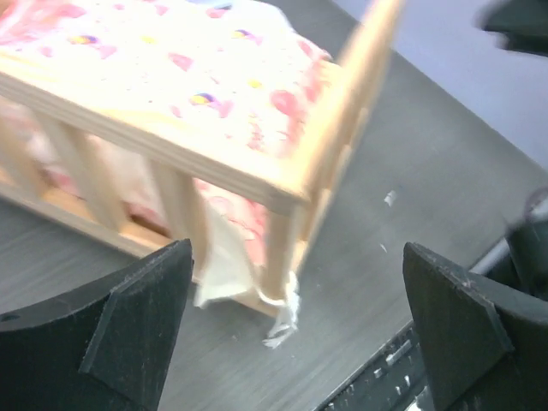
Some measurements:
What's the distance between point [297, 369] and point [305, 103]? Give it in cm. ~31.2 cm
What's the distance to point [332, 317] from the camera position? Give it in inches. ~17.9 in
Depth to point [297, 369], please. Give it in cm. ~41.9 cm
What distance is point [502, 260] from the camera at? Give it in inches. ~18.1 in
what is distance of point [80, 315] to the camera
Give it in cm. ~8.0 cm
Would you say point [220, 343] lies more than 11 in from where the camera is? yes
